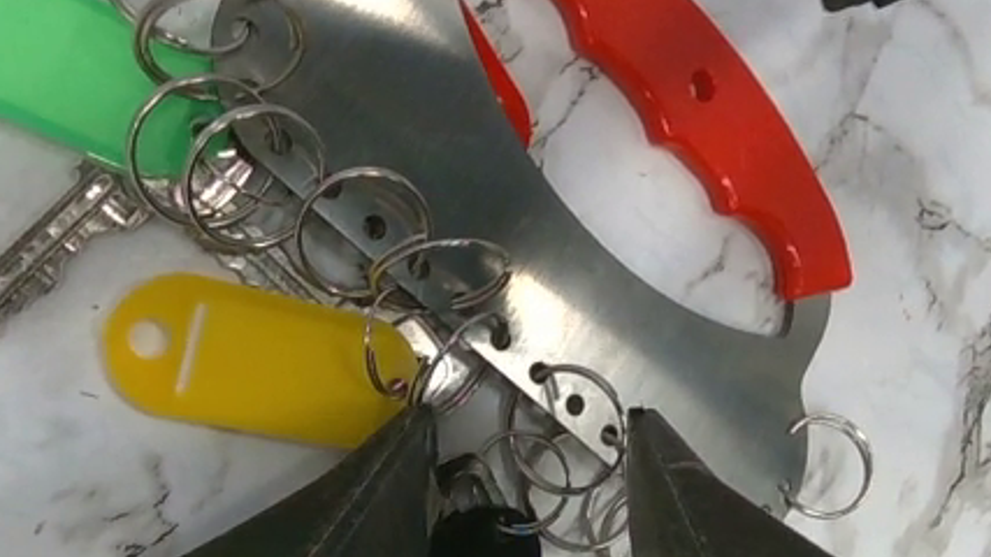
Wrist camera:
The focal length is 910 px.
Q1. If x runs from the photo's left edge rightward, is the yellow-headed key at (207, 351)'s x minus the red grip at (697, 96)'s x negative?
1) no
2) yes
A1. 2)

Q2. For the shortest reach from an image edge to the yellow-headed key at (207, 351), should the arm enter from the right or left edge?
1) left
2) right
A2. 1)

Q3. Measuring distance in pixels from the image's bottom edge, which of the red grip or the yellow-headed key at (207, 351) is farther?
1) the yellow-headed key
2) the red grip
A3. 2)

